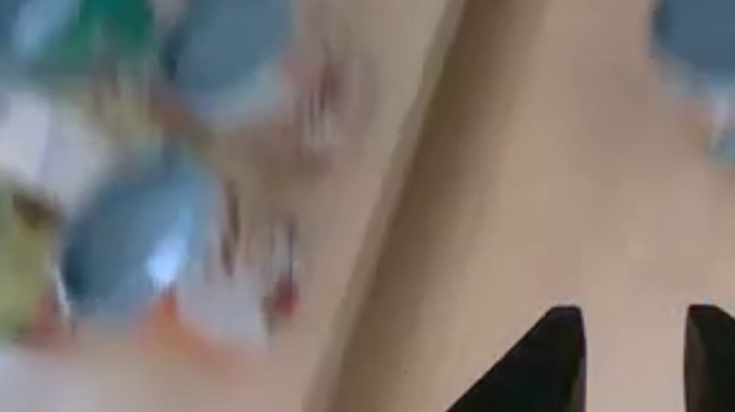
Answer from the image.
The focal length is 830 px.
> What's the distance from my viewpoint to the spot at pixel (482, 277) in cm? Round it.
About 35 cm.
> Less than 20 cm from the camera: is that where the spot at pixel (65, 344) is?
No.
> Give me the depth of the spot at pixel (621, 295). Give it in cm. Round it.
About 32 cm.
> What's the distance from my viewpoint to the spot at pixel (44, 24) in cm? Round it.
About 36 cm.
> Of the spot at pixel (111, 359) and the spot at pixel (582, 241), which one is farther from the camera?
The spot at pixel (111, 359).
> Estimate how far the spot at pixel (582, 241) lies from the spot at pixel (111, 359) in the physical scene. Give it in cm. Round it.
About 21 cm.
